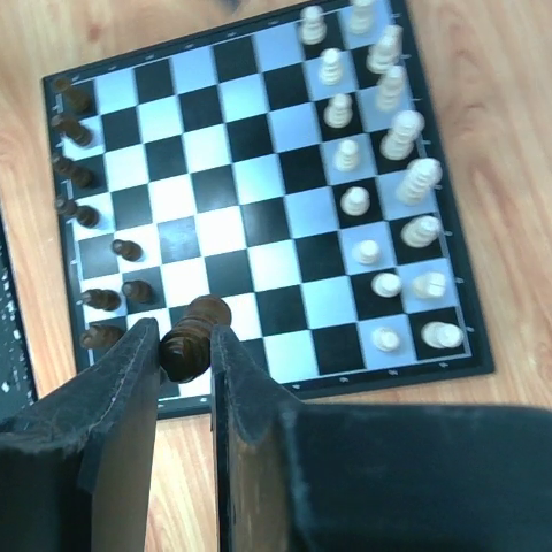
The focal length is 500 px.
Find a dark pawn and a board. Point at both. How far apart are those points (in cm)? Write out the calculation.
Dark pawn: pixel (102, 299), depth ≈ 35.3 cm
Board: pixel (221, 184), depth ≈ 35.9 cm
Offset across the image ≈ 11.9 cm
Depth offset = 35.9 − 35.3 = 0.6 cm
Total distance = √(offset across the image² + depth offset²) = √(11.9² + 0.6²) = 11.9 cm
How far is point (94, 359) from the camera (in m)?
0.366
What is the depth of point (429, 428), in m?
0.033
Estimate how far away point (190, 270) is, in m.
0.357
